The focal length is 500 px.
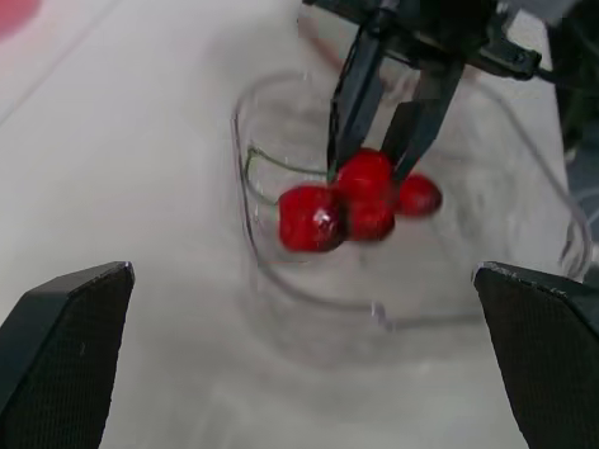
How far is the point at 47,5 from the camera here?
0.437m

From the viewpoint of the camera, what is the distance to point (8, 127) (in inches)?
13.06

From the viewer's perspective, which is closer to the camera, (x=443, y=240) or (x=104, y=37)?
(x=443, y=240)

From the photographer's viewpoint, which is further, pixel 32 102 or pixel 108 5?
pixel 108 5

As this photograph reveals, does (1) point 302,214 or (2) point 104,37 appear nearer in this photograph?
(1) point 302,214

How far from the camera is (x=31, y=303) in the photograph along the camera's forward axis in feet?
0.227

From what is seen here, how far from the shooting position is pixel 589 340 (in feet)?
0.229

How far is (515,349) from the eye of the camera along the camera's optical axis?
0.291 ft

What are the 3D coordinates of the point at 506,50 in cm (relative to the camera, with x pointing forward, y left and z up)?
(23.2, -9.2, 7.8)

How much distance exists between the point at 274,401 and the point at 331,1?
18.3 cm

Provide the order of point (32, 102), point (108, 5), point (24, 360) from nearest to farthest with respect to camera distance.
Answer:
point (24, 360) < point (32, 102) < point (108, 5)

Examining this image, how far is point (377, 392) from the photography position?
0.789 feet

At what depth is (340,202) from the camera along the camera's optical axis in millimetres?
259

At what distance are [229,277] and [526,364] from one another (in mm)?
199

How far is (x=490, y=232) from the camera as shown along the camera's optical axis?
1.030ft

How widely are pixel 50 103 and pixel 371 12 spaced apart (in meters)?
0.250

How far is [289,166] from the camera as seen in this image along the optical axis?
32.2cm

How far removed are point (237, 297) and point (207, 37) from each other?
26.2cm

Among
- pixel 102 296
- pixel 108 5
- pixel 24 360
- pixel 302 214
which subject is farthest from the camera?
pixel 108 5

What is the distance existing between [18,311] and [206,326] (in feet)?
0.612

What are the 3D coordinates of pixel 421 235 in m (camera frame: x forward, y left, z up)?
(0.302, -0.072, -0.007)

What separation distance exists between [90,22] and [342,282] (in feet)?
1.078

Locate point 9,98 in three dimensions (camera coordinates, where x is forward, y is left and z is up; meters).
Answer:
(0.352, 0.213, 0.093)
